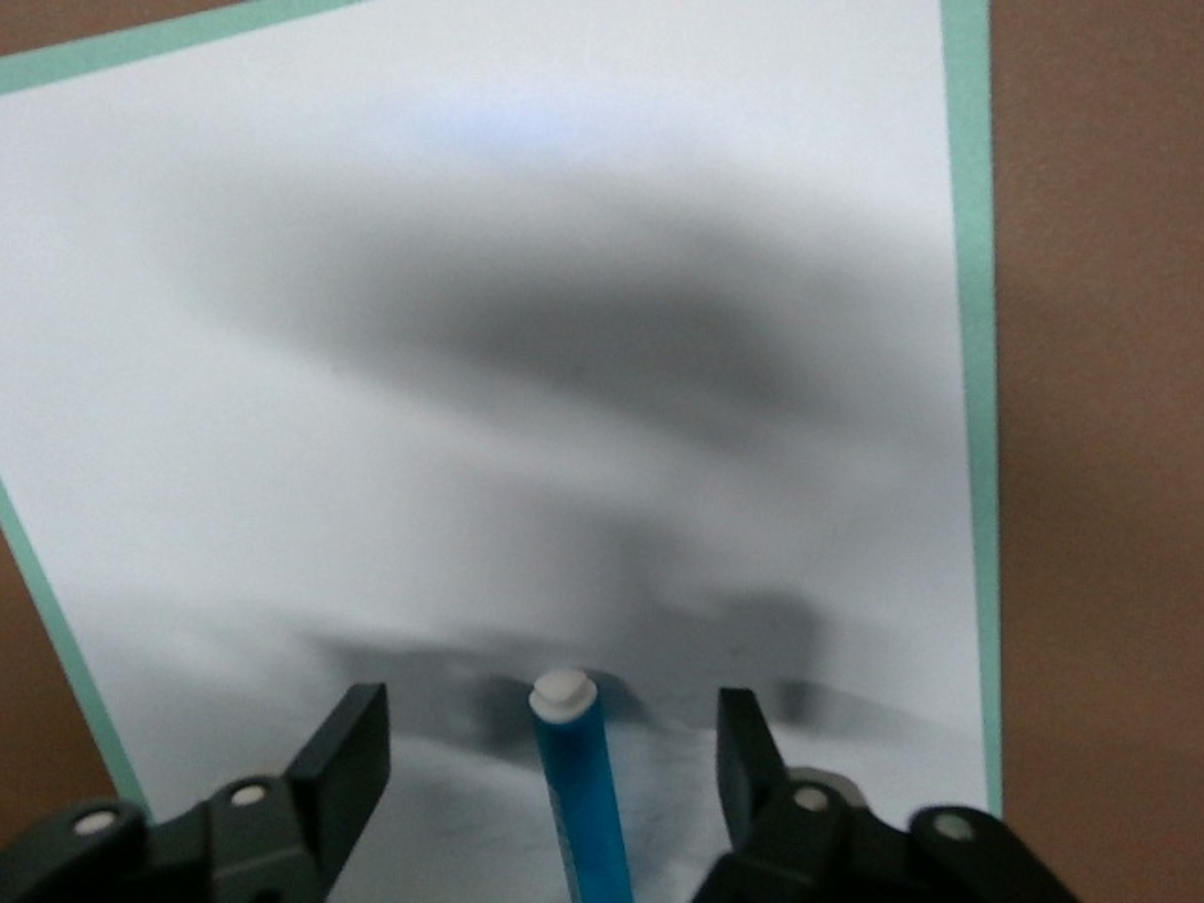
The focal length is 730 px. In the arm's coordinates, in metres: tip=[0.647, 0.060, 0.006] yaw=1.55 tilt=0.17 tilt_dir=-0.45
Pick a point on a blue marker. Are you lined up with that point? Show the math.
Blue marker: pixel (570, 732)
Spot straight below the gripper: (558, 719)
Gap right in the image ≈ 0.003 m
Gap up in the image ≈ 0.001 m
Image right, in the arm's axes = (cos(yaw), sin(yaw)) = (cos(1.55), sin(1.55)) = (0.021, 1.000)
Image up, in the arm's axes = (-sin(yaw), cos(yaw)) = (-1.000, 0.021)
Move = gap right · image right + gap up · image up = 0.003 · (0.021, 1.000) + 0.001 · (-1.000, 0.021) = (-0.001, 0.003) m
Goal = tip + move = (0.647, 0.060) + (-0.001, 0.003) = (0.646, 0.063) m
Length of the move = √((-0.001)² + 0.003²) = 0.003 m
Lined up (within 0.02 m)? 0.003 < 0.02, so yes
